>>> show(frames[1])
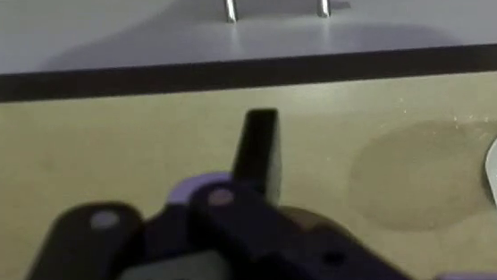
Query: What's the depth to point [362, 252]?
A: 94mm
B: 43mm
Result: A
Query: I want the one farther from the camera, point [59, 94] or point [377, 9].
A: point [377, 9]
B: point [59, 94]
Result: A
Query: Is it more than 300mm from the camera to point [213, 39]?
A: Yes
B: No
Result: A
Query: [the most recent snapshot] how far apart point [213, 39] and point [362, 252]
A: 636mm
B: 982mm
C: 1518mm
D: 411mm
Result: D
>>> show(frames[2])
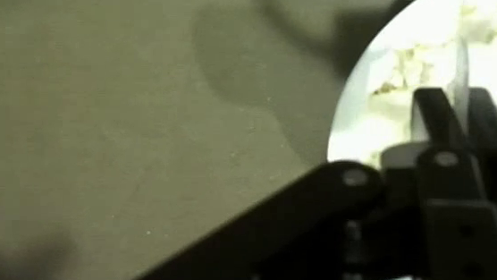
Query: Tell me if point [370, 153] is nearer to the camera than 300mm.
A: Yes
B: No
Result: A
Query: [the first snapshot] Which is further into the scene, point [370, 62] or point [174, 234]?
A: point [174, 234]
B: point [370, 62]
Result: B
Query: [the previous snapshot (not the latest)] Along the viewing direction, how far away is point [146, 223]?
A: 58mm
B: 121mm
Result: B
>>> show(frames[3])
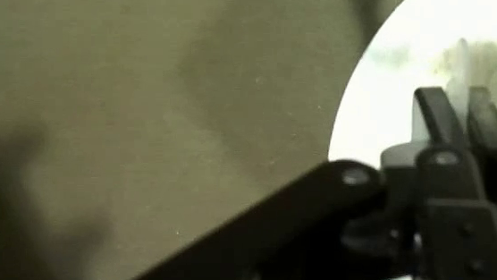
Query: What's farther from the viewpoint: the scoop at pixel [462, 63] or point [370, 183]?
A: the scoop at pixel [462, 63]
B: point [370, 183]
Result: A
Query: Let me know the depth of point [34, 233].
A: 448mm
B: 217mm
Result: A
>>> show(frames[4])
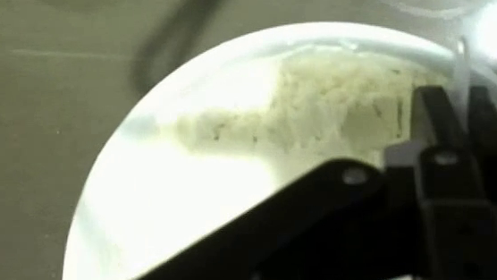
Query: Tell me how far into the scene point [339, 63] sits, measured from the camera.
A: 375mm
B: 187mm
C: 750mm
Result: B
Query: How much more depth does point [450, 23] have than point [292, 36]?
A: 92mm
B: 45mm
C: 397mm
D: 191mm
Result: B
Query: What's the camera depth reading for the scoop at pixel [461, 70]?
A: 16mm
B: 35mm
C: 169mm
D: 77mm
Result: C
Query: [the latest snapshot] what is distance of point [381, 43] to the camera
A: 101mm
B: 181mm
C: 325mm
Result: B
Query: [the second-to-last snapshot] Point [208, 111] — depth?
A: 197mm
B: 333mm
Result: B
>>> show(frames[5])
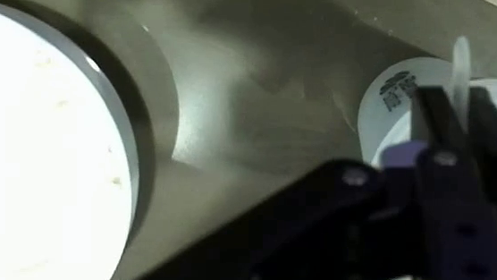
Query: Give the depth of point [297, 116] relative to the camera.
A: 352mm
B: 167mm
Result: A
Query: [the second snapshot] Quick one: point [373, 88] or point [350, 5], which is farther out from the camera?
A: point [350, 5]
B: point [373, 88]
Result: A
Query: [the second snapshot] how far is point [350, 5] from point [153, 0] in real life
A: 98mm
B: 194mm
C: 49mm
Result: A
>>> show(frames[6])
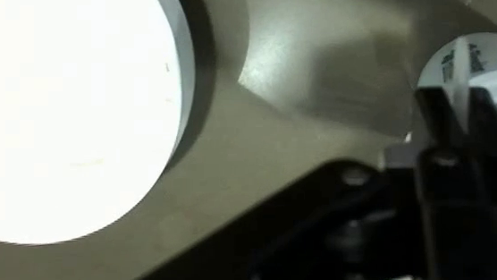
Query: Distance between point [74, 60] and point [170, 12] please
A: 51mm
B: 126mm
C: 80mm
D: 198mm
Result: A
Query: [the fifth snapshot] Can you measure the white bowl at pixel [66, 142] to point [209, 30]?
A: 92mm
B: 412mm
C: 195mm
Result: A
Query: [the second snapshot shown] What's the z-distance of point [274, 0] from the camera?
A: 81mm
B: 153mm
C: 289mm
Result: C
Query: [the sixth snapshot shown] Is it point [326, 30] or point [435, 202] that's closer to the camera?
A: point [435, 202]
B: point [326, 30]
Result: A
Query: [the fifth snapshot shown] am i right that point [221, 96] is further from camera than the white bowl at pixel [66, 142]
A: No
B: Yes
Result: B
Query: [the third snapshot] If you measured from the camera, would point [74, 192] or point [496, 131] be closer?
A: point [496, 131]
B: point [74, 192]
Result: A
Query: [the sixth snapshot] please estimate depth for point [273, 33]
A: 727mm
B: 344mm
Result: B
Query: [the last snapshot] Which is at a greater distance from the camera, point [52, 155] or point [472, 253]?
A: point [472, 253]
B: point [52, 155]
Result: B
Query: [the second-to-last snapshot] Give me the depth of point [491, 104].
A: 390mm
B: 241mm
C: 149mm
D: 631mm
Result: C
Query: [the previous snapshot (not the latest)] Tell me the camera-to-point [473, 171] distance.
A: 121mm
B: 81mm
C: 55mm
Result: A
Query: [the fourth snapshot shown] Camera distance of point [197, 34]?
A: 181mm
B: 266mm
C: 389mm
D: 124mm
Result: B
